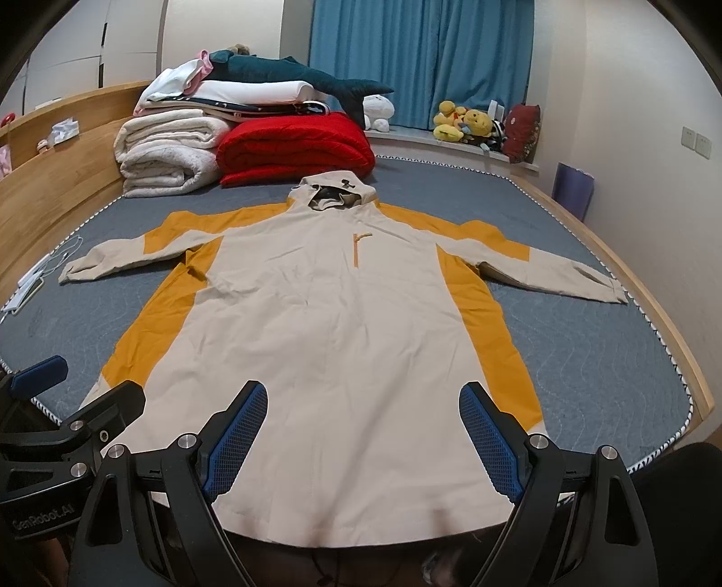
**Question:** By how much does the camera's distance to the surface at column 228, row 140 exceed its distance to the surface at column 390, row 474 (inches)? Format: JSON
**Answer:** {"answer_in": 20.6}

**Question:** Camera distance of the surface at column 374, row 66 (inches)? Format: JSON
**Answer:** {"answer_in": 55.4}

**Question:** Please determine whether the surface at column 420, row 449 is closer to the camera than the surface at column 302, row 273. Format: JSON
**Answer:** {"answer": true}

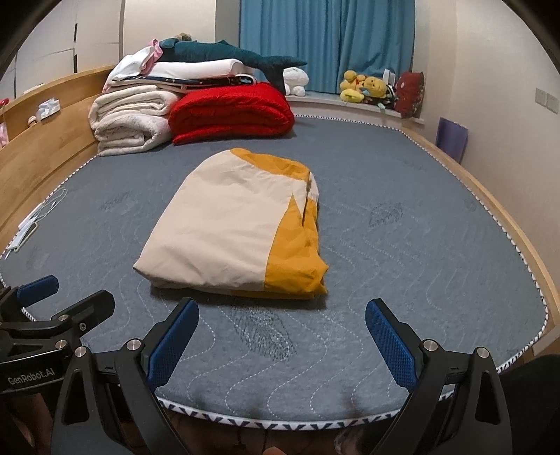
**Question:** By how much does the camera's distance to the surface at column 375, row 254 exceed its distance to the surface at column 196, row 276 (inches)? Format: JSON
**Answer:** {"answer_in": 4.4}

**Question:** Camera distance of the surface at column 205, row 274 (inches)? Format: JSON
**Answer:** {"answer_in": 10.6}

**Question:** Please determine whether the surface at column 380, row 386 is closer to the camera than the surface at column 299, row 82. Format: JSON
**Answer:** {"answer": true}

